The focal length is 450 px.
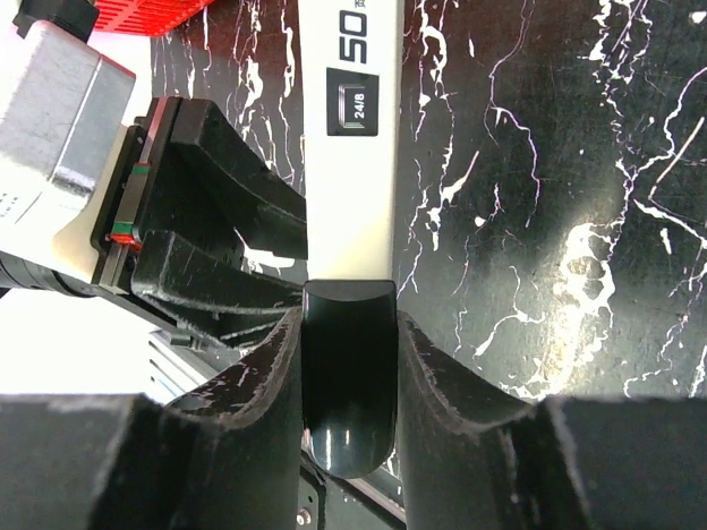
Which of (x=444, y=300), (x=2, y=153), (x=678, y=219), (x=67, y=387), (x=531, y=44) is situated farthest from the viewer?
(x=67, y=387)

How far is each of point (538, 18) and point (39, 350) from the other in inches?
25.92

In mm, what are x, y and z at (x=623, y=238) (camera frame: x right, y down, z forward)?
(124, -12, 201)

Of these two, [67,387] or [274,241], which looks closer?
[274,241]

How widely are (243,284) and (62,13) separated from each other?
10.2cm

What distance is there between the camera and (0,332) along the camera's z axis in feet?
1.779

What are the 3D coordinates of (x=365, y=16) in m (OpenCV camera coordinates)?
(0.003, -0.062, 0.110)

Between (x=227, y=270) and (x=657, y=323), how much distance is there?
0.616 ft

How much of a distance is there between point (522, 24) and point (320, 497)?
0.767 feet

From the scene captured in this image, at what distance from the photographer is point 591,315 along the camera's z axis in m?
0.215

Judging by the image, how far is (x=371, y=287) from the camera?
0.121m

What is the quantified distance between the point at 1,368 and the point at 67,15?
0.603m

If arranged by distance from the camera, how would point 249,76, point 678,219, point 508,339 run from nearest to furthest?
point 678,219 < point 508,339 < point 249,76

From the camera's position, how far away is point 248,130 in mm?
411

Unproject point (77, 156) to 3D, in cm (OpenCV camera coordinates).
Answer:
(-6.6, -2.6, 10.6)

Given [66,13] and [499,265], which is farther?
[499,265]

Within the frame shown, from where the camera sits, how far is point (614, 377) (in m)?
0.210

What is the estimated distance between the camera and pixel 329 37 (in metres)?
0.110

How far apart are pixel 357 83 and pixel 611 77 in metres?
0.148

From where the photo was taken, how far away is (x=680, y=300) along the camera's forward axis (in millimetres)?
188

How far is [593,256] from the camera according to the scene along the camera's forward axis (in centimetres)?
21.1

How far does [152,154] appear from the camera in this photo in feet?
0.532
